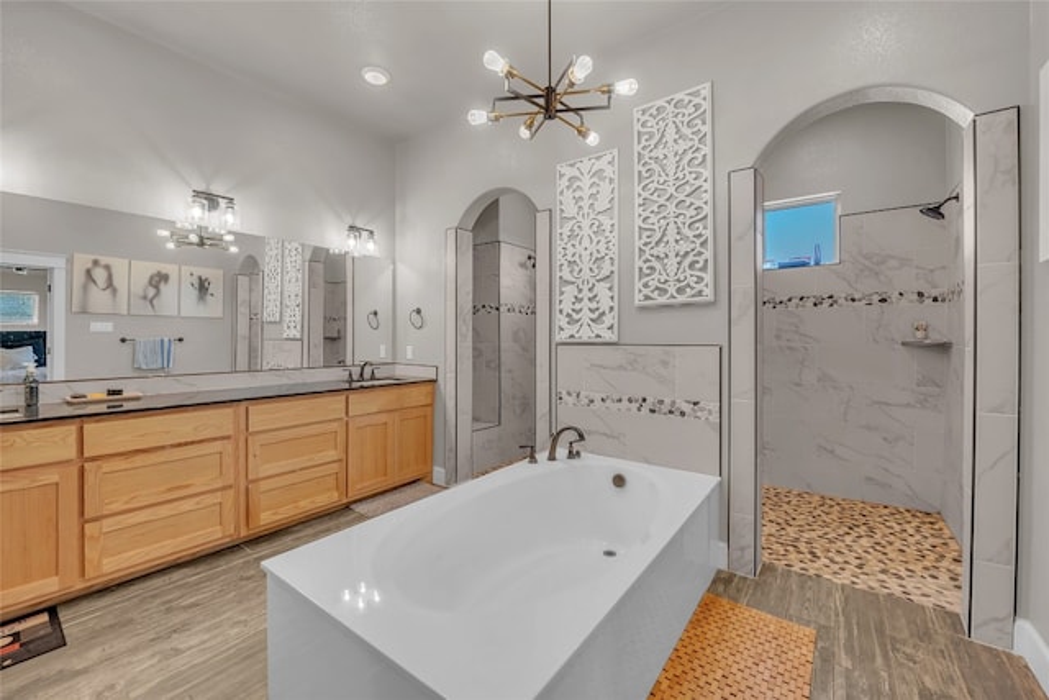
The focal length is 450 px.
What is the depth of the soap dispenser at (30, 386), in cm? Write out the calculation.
Edges: (30, 363), (31, 408)
True size ≈ 22.0 cm
Size in the image = √((31 - 30)² + (408 - 363)²) = 45 px
Depth = focal length × true size / size in the image = 450 × 22.0 / 45 = 220.0 cm
